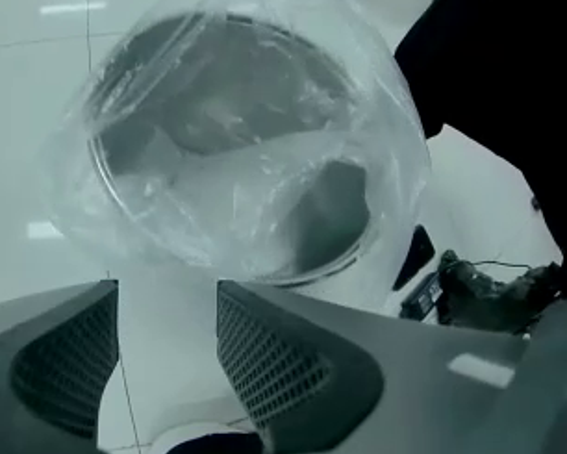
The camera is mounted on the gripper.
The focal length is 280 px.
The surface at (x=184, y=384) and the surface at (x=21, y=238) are 33.5 cm apart.
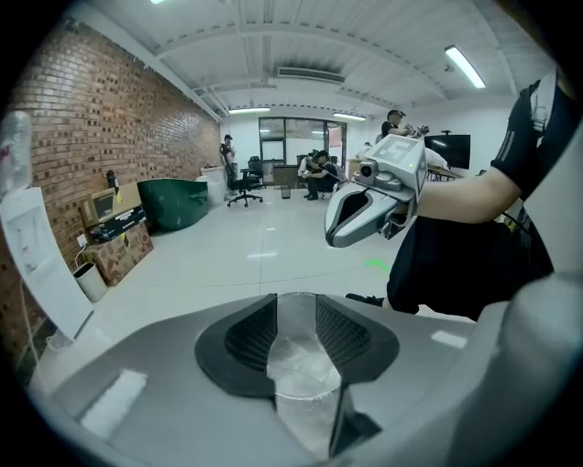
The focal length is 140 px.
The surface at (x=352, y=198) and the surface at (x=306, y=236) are 110.9 cm apart.
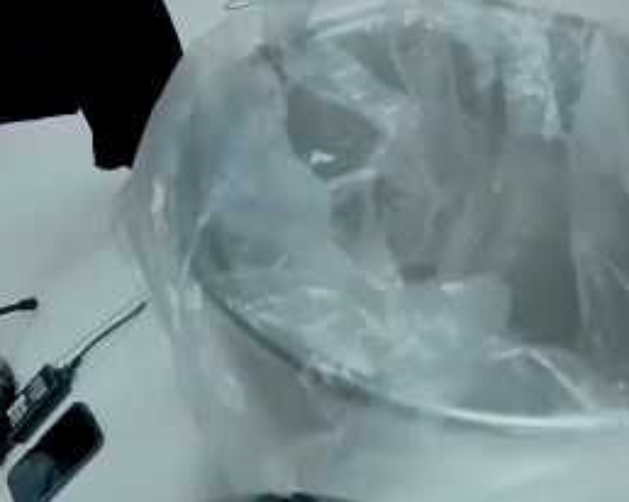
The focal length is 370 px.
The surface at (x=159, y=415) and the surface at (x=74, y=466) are 13.6 cm apart.
